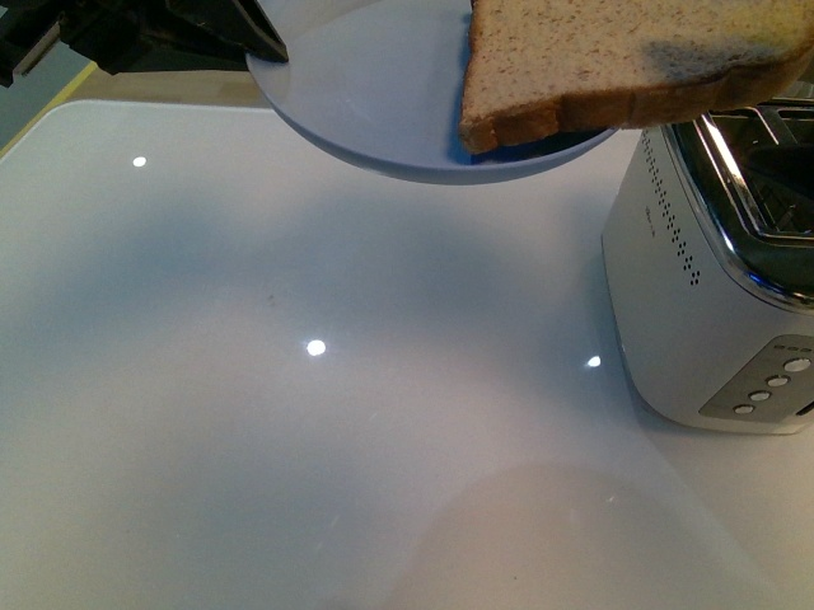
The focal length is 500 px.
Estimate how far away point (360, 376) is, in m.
0.460
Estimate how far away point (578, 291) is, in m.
0.528
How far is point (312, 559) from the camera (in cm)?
38.6
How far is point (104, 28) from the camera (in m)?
0.193
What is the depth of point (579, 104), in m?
0.202
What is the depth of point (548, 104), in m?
0.206
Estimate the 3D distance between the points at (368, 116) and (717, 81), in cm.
15.1
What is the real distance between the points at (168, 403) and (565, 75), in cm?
43.2
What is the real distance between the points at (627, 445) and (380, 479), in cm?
21.8
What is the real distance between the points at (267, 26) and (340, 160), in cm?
8.8
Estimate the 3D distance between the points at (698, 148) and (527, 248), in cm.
21.7
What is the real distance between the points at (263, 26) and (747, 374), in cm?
36.0
